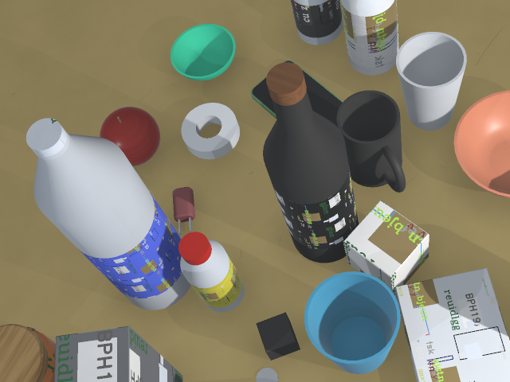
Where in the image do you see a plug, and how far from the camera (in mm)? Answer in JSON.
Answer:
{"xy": [183, 206], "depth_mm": 919}

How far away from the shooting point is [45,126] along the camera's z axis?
63.8 centimetres

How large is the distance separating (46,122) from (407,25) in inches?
20.77

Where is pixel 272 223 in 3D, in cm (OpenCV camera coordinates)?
(2.0, 3.7, 90.9)

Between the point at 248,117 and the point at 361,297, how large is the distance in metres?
0.290

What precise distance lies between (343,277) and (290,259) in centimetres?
12.5

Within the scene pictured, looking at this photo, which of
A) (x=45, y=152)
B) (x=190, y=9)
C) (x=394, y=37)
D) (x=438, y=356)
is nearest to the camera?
(x=45, y=152)

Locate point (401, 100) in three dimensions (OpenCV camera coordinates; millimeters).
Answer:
(174, -108, 950)

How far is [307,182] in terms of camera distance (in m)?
0.709

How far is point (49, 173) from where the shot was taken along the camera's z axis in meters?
0.655

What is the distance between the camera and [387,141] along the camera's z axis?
824 millimetres

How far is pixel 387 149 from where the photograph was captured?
826mm

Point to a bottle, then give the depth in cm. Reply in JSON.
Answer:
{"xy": [210, 272], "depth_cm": 78.5}

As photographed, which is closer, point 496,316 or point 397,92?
point 496,316

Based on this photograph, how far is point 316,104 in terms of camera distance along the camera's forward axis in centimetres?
96.0

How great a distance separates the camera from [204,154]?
3.128 ft

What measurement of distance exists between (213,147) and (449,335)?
0.348 m

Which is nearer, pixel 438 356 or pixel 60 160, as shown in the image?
pixel 60 160

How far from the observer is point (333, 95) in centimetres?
96.2
